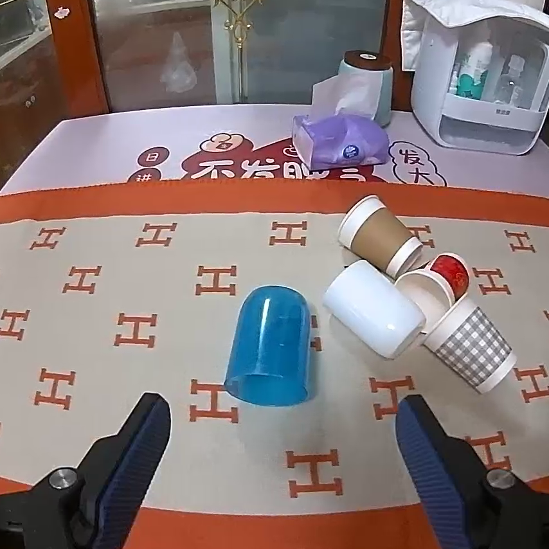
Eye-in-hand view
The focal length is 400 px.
Input: If the grey checked cup at [472, 342] and the white cup at [373, 317] got mixed up and traded places, where would the white cup at [373, 317] sit relative to the grey checked cup at [472, 342] afterward, right or left?
Output: right
Input: If something struck the grey checked cup at [472, 342] on its left as seen in the photo, would the grey checked cup at [472, 342] move toward the edge or the middle of the frame?
Output: the edge
Input: Suppose a cable pulls the purple tissue pack and the red cup at [449, 272] toward the lens at the same speed. Does the red cup at [449, 272] arrive first?
Output: yes
Input: Suppose the white cup at [373, 317] gets bumped leftward in the photo. Does that move it toward the centre?
Output: yes
Input: If objects in the photo were listed from top to bottom, which of the purple tissue pack or the brown paper cup at [380, 243] would come earlier?
Output: the purple tissue pack
Input: Claim one says the white cup at [373, 317] is the smaller object; claim two says the white storage box at [488, 81] is the smaller object. Which is right, claim one or claim two?
Output: claim one
